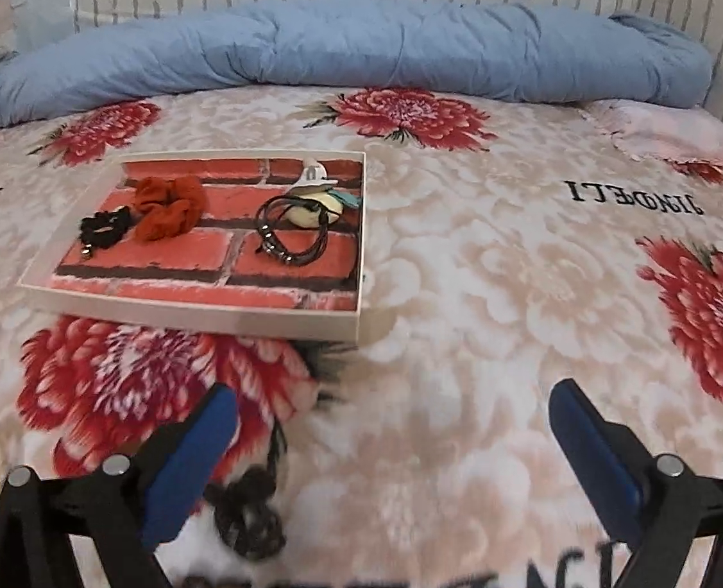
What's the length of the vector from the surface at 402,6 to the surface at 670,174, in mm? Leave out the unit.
658
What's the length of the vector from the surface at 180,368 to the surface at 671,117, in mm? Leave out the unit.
931
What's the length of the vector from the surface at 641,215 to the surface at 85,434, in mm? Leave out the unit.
649
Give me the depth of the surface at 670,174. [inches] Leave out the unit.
21
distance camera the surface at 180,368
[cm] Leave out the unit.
27
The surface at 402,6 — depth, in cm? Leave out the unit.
70
